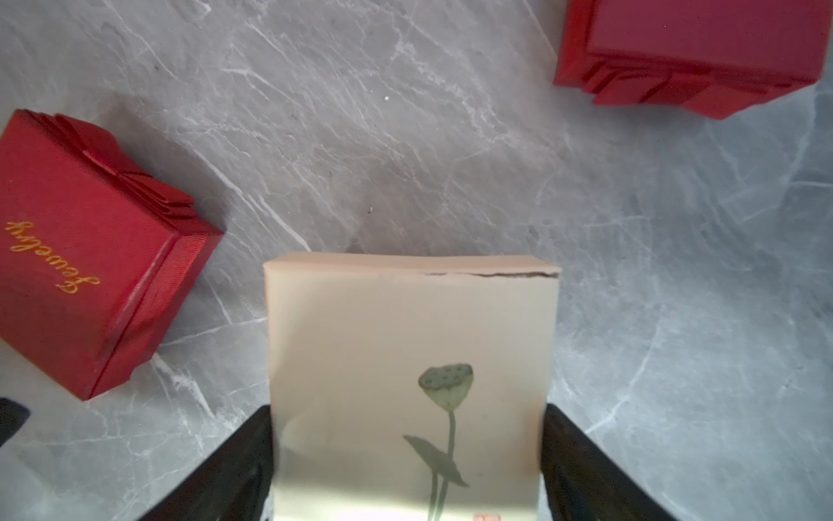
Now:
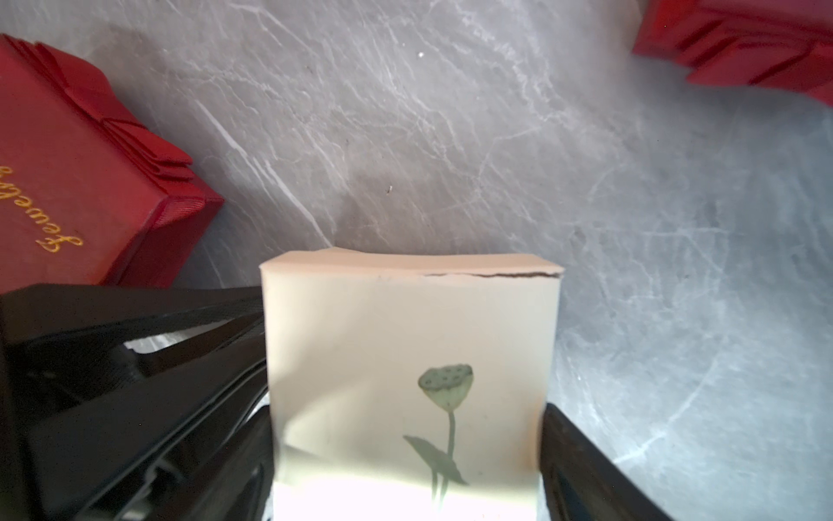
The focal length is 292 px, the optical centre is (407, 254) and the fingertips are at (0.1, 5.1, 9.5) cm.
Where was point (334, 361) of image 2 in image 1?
[335, 360]
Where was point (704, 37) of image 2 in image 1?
[596, 73]
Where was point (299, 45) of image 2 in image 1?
[283, 98]
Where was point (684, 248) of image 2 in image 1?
[618, 235]
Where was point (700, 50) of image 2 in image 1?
[596, 82]
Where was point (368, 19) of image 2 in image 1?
[340, 73]
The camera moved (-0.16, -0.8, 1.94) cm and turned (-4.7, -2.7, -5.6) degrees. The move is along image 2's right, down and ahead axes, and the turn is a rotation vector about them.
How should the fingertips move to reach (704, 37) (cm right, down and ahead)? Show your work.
Same point in image 1: (596, 73)
Lens distortion: small
Without the rotation = (596, 73) rotated by (4.7, 2.7, 5.6) degrees = (647, 53)
Disparity in x = 647 - 704 = -57 px
Pixels from centre = 647 - 407 = 240 px
Depth = (focal length * move right - pixels from centre * move ahead) / disparity = (292 * (-0.16) - 240 * 1.94) / (-57) = (-46.72 - 465.6) / (-57) = -512.32 / (-57) = 9.0 cm
Right of the camera ≈ 9.2 cm
Down from the camera ≈ -6.2 cm
Offset = (right, down, depth) - fingertips = (9.2, -6.2, 9.0) - (0.1, 5.1, 9.5) = (9.1, -11.3, -0.5) cm
Between the fingers? no
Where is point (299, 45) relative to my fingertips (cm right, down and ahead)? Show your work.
Same point in image 1: (283, 98)
Lens distortion: small, but non-square pixels can throw off triangulation
Estimated depth ≈ 12.6 cm
Right of the camera ≈ -4.7 cm
Down from the camera ≈ -8.4 cm
Offset = (right, down, depth) - fingertips = (-4.7, -8.4, 12.6) - (0.1, 5.1, 9.5) = (-4.8, -13.5, 3.1) cm
Between the fingers? no
